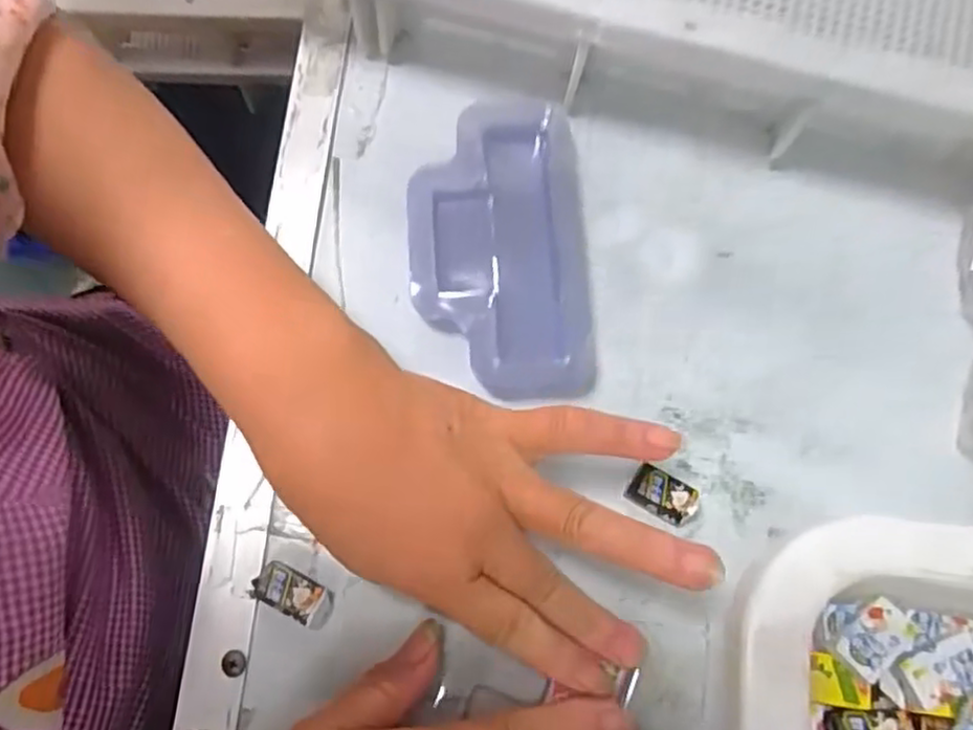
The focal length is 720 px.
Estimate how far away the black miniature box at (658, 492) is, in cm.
29.7
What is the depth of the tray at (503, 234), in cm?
32.4
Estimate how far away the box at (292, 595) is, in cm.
29.1
